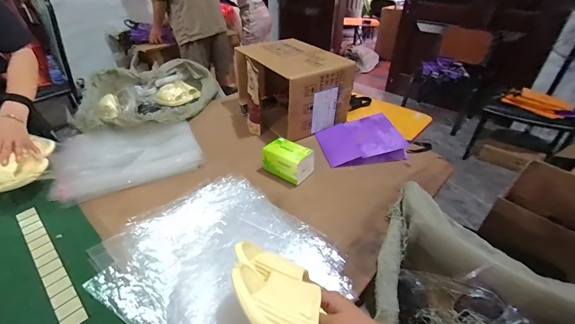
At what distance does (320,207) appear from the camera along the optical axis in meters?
1.03

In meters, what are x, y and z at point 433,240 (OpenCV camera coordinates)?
(0.323, 0.174, 0.622)

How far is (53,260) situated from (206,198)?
332mm

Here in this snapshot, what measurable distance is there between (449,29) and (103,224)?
7.525 feet

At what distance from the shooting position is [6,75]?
75.8 cm

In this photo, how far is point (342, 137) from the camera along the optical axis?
927mm

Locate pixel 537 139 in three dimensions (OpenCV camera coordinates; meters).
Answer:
(1.826, -0.163, 2.051)

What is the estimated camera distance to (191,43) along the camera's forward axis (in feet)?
5.97

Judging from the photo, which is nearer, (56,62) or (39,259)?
(39,259)

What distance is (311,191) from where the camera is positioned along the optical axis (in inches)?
40.54

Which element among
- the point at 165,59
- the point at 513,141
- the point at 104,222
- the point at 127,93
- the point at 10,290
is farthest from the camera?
the point at 513,141

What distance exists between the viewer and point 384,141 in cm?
90.3

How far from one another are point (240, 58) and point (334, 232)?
725mm

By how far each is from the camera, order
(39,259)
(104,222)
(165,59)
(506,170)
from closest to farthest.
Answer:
(39,259), (104,222), (506,170), (165,59)

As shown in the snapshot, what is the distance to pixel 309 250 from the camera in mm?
622

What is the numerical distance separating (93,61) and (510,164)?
2910mm

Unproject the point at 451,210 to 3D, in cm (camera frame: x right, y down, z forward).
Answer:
(87.5, 26.1, 150.1)

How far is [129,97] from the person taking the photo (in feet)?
3.78

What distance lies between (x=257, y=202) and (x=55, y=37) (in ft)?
5.91

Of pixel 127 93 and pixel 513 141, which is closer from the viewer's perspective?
pixel 127 93

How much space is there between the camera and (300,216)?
1.08 metres

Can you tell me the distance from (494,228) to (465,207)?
32.24 inches

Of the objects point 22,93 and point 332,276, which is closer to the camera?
point 332,276
